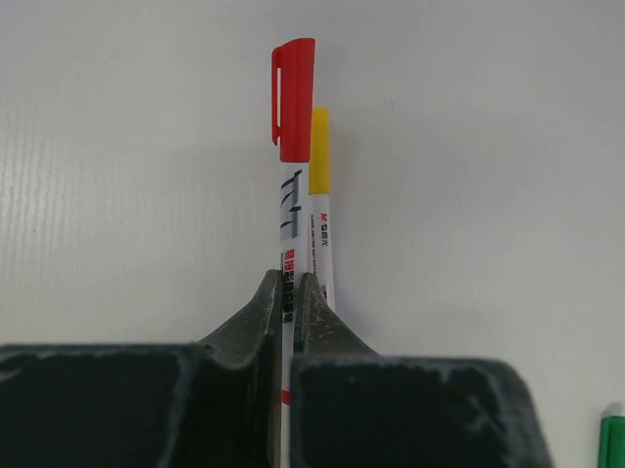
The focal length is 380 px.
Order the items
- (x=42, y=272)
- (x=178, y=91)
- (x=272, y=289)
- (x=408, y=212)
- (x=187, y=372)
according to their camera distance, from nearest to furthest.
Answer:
(x=187, y=372), (x=272, y=289), (x=42, y=272), (x=178, y=91), (x=408, y=212)

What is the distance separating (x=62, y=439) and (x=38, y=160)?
0.167 metres

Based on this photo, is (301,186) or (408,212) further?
(408,212)

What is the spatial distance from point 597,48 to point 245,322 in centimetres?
28.2

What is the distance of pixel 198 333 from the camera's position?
0.545ft

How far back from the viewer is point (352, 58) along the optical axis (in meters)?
0.197

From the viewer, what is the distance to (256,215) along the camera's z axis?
177 millimetres

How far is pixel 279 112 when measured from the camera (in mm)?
134

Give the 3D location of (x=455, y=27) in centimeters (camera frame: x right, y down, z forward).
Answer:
(8.2, -11.9, 21.5)

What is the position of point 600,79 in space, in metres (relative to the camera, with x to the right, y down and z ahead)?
(0.181, -0.099, 0.237)

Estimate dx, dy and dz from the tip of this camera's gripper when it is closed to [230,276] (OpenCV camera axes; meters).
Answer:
(-0.037, -0.001, 0.023)

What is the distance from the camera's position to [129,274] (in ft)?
0.532

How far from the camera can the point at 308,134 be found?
134 millimetres

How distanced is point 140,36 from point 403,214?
151 mm

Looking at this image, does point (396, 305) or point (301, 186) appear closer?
point (301, 186)

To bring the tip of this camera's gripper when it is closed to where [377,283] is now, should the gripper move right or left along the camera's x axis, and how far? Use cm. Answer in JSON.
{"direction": "right", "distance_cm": 3.1}

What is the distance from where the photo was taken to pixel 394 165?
0.646 feet

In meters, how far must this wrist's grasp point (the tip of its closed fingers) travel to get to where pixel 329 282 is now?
0.027

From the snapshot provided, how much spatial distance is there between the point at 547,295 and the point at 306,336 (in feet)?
0.600

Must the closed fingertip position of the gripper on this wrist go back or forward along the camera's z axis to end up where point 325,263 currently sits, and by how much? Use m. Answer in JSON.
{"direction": "forward", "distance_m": 0.026}

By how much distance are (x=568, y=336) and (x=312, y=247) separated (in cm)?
15.6

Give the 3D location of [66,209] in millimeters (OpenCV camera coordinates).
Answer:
(-103, -12, 159)

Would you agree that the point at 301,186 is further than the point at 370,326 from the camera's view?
No

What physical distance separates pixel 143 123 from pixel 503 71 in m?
0.198

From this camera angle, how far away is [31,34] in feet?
0.533

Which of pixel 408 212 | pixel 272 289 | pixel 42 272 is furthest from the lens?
pixel 408 212

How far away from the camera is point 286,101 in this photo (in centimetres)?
13.0
